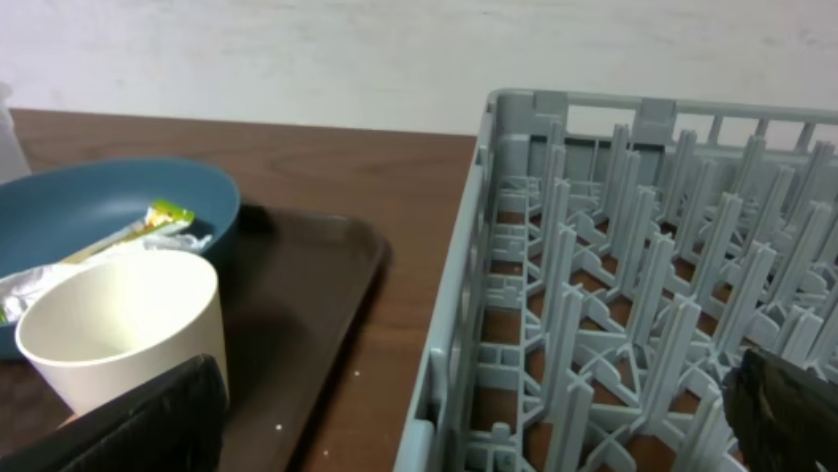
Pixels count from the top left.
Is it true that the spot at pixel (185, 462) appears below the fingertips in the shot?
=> yes
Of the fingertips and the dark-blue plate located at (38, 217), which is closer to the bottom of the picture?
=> the fingertips
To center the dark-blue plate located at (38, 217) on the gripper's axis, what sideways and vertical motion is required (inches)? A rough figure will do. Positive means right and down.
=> -13, 4
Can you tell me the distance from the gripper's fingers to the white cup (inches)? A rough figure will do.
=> 9
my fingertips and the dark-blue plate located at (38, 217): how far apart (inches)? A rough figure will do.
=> 17
